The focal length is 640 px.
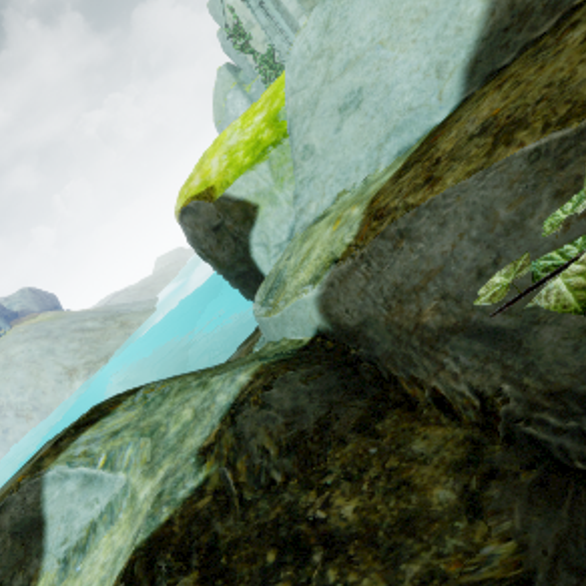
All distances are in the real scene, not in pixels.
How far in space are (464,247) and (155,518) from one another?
1.48 m

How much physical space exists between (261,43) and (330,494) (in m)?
40.2

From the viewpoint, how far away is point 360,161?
3647 millimetres

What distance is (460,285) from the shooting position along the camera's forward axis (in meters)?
2.13

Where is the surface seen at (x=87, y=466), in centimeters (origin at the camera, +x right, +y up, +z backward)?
(-101, -86, -307)

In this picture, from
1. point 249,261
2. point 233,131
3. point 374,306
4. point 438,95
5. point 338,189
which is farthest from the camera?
point 233,131

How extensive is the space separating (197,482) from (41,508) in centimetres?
112

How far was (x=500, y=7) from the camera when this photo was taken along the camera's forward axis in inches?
116

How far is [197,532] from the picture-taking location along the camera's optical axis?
2.15 metres

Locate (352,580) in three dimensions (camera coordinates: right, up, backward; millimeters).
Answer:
(165, -801, -1668)

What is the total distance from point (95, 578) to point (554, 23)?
114 inches

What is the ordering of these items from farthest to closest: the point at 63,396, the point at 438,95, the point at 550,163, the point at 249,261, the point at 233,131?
1. the point at 63,396
2. the point at 233,131
3. the point at 249,261
4. the point at 438,95
5. the point at 550,163

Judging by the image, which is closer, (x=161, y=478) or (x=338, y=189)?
(x=161, y=478)

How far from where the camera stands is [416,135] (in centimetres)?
335

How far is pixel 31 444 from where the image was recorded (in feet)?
133

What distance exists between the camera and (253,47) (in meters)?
39.7

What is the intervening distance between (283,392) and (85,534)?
3.93 ft

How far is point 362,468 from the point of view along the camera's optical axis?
2077 millimetres

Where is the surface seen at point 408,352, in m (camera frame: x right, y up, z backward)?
(0.43, -0.23, -2.39)

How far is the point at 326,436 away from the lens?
2288 mm

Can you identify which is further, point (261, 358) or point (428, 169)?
point (261, 358)

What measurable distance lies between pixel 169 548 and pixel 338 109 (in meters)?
2.50
